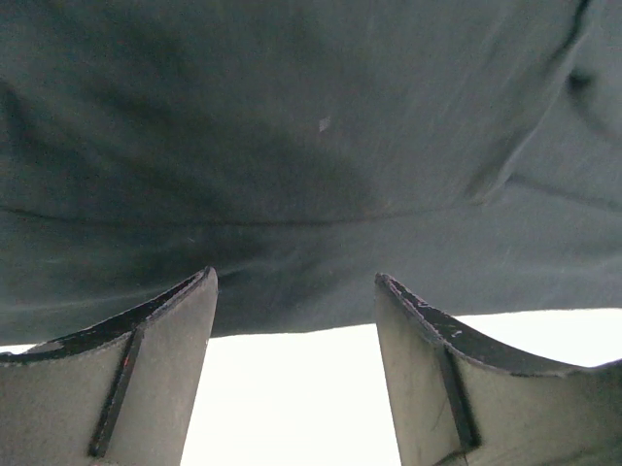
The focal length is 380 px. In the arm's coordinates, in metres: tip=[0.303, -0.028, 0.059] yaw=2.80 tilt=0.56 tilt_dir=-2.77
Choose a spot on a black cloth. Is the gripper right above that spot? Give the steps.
Black cloth: at (277, 143)
Spot straight below the gripper: (258, 228)
Gap right in the image ≈ 0.011 m
Gap up in the image ≈ 0.040 m
Image right, in the arm's axes = (cos(yaw), sin(yaw)) = (cos(2.80), sin(2.80)) = (-0.942, 0.335)
Image up, in the arm's axes = (-sin(yaw), cos(yaw)) = (-0.335, -0.942)
Move = gap right × image right + gap up × image up = 0.011 × (-0.942, 0.335) + 0.040 × (-0.335, -0.942) = (-0.024, -0.034) m
Target = tip + move = (0.303, -0.028) + (-0.024, -0.034) = (0.279, -0.062) m
Distance to move = √((-0.024)² + (-0.034)²) = 0.042 m
Lined up (within 0.02 m)? 0.042 ≥ 0.02, so no
